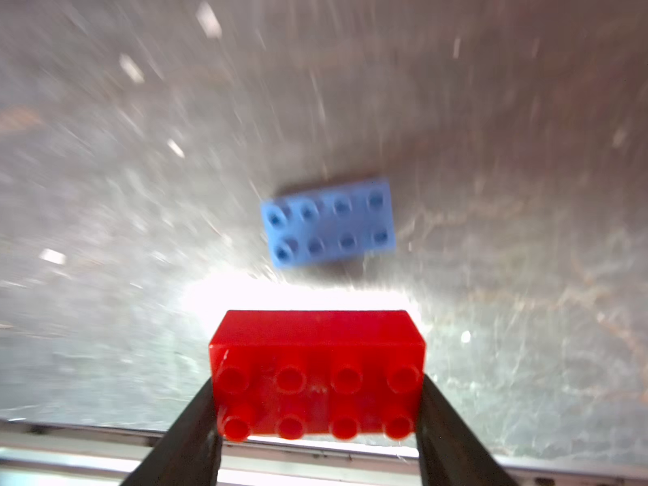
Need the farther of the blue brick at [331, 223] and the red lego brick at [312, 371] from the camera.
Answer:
That would be the blue brick.
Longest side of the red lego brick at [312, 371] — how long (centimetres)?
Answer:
Maybe 6.1 centimetres.
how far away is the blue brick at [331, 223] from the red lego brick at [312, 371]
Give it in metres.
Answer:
That's roughly 0.069 metres.
